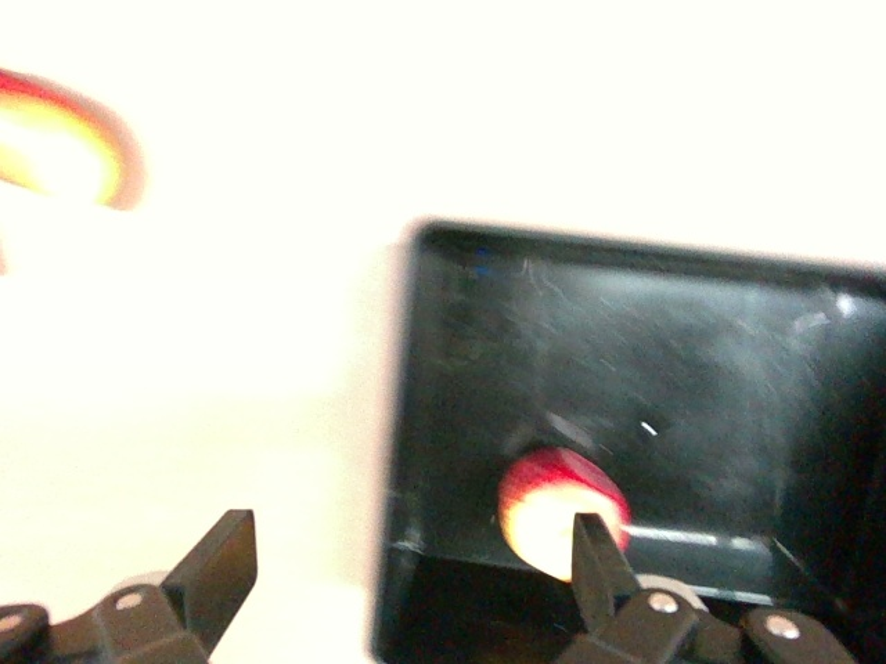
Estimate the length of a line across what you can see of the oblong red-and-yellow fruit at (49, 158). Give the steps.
Actual size ~ 5.8 cm
Opposite edges: (38, 191), (70, 100)
Size in the image = sqrt((70 - 38)**2 + (191 - 100)**2) = 96 px
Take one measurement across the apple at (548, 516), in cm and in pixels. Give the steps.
Actual size ~ 7.4 cm
Opposite edges: (506, 541), (612, 480)
Size in the image = sqrt((612 - 506)**2 + (541 - 480)**2) = 122 px
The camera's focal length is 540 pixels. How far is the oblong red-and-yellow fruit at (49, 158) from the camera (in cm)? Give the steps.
Distance = focal length * actual size / size in the image = 540 * 5.8 / 96 = 32.6 cm
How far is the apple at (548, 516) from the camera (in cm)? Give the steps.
Distance = focal length * actual size / size in the image = 540 * 7.4 / 122 = 32.8 cm
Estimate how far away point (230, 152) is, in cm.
34.8
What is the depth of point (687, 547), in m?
0.365
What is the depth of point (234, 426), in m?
0.379
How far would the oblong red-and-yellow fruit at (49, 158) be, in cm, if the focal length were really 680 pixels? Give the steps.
Distance = focal length * actual size / size in the image = 680 * 5.8 / 96 = 41.1 cm
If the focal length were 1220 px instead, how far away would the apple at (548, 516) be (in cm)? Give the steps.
Distance = focal length * actual size / size in the image = 1220 * 7.4 / 122 = 74.0 cm
